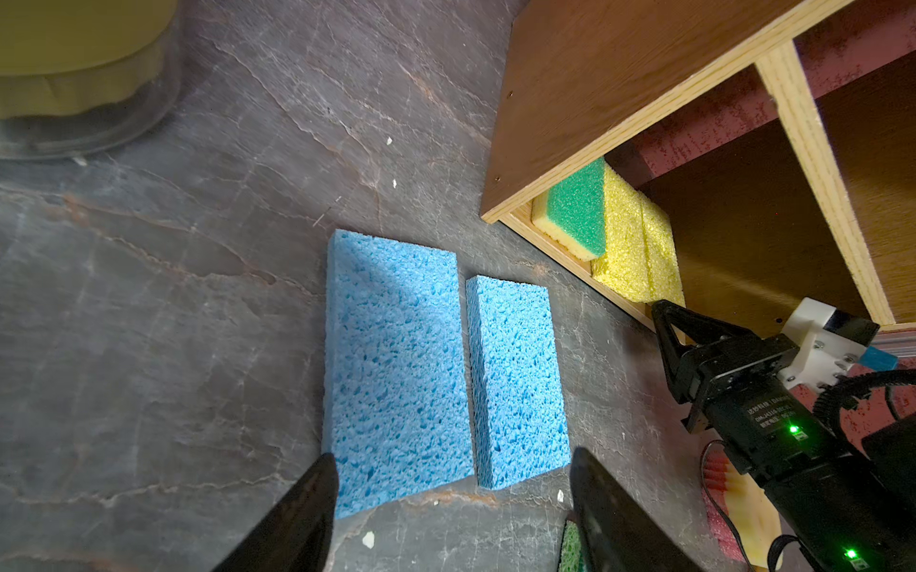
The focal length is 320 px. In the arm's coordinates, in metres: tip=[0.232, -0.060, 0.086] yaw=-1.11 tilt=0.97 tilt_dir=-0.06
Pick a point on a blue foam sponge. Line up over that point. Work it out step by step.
Blue foam sponge: at (396, 437)
Going straight down, the gripper lands at: (363, 449)
Gap right in the image ≈ 0.016 m
Gap up in the image ≈ 0.003 m
Image right, in the arm's axes = (cos(yaw), sin(yaw)) = (cos(-1.11), sin(-1.11)) = (0.445, -0.896)
Image up, in the arm's axes = (-sin(yaw), cos(yaw)) = (0.896, 0.445)
Move = gap right × image right + gap up × image up = 0.016 × (0.445, -0.896) + 0.003 × (0.896, 0.445) = (0.010, -0.013) m
Target = tip + move = (0.232, -0.060) + (0.010, -0.013) = (0.242, -0.073) m
Distance to move = √(0.010² + (-0.013)²) = 0.016 m
Lined up before moving (within 0.02 m)? 0.016 < 0.02, so yes
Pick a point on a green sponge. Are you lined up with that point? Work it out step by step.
Green sponge: at (567, 213)
Going straight down, the gripper lands at: (363, 449)
Gap right in the image ≈ 0.140 m
Gap up in the image ≈ 0.147 m
Image right, in the arm's axes = (cos(yaw), sin(yaw)) = (cos(-1.11), sin(-1.11)) = (0.445, -0.896)
Image up, in the arm's axes = (-sin(yaw), cos(yaw)) = (0.896, 0.445)
Move = gap right × image right + gap up × image up = 0.140 × (0.445, -0.896) + 0.147 × (0.896, 0.445) = (0.194, -0.060) m
Target = tip + move = (0.232, -0.060) + (0.194, -0.060) = (0.426, -0.120) m
Distance to move = √(0.194² + (-0.060)²) = 0.203 m
Lined up (within 0.02 m)? 0.203 ≥ 0.02, so no
